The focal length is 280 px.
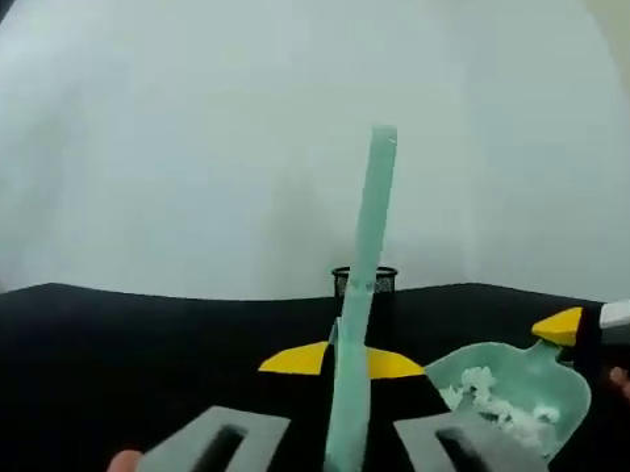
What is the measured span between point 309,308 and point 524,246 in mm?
516

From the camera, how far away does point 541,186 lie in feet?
1.511

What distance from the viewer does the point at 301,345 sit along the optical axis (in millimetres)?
343

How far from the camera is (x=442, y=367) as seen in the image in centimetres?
19.0

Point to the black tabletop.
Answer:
[112, 341]

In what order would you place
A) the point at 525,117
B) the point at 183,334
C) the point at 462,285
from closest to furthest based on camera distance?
the point at 183,334, the point at 525,117, the point at 462,285

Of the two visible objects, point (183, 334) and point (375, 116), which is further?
point (375, 116)

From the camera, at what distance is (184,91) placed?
55.1cm

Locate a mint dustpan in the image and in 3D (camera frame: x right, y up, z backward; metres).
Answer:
(512,387), at (0.158, -0.131, -0.161)

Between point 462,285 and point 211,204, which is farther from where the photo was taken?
point 462,285

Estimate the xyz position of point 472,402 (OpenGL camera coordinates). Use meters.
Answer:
(0.122, -0.139, -0.168)

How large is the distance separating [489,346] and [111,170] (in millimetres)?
766

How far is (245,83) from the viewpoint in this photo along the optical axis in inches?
22.81

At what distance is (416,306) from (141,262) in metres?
0.605

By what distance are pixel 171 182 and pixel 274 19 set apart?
1.675 feet

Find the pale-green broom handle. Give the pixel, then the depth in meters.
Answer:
[361,275], 0.093 meters

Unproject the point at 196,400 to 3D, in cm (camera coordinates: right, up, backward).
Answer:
(-10.6, -14.3, -19.5)

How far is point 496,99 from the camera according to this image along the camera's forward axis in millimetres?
559

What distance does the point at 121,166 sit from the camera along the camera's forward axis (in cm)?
52.9

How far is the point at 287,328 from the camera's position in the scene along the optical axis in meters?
0.412
